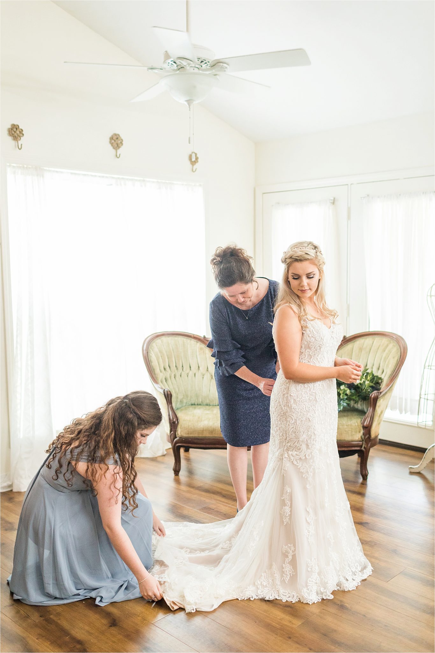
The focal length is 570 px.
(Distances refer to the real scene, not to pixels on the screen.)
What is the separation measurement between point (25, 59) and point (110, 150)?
90cm

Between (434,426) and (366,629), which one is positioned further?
(434,426)

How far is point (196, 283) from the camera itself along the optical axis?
211 inches

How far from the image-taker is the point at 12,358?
13.5ft

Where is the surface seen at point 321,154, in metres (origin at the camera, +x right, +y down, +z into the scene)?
(0.97, -1.59, 5.28)

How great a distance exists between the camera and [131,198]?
4836mm

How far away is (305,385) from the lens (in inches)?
103

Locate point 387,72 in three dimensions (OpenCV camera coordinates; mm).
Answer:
(1248, -1861, 4172)

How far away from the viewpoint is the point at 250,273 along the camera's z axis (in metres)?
2.92

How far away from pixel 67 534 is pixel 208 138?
393cm

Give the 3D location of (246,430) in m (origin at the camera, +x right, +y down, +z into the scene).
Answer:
(0.17, 0.59, 3.22)

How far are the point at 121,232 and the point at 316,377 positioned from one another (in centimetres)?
277

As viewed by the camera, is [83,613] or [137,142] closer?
[83,613]

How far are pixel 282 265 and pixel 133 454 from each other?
3.49m

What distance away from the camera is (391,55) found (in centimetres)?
396

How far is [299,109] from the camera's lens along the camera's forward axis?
195 inches

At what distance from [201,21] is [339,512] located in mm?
3360

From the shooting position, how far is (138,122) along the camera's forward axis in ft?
15.8

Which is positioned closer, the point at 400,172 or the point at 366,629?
the point at 366,629

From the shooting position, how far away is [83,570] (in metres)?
2.60

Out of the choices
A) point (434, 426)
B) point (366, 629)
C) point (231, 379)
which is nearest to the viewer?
point (366, 629)

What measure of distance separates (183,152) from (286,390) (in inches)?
126

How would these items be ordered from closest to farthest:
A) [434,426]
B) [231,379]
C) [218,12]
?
[231,379] < [218,12] < [434,426]
